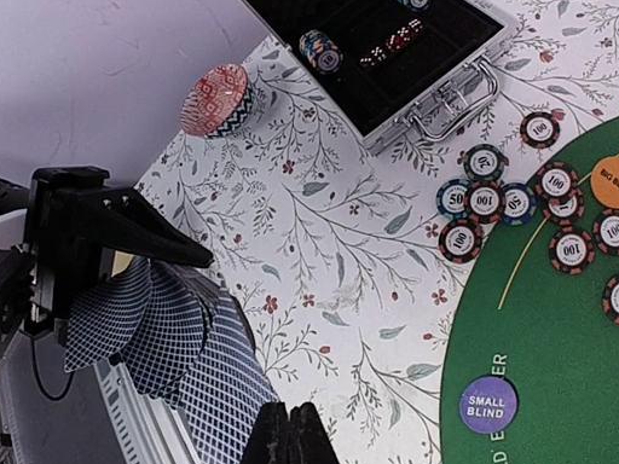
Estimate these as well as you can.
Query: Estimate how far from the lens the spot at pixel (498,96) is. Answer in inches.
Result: 14.8 inches
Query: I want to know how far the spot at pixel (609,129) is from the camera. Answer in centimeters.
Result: 30.3 centimeters
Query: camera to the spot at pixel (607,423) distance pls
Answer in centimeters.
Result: 23.9 centimeters
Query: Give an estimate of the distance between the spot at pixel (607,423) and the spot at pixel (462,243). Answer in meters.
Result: 0.201 meters
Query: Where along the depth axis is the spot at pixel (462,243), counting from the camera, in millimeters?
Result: 348 millimeters
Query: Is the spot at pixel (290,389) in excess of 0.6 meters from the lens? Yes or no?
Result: No
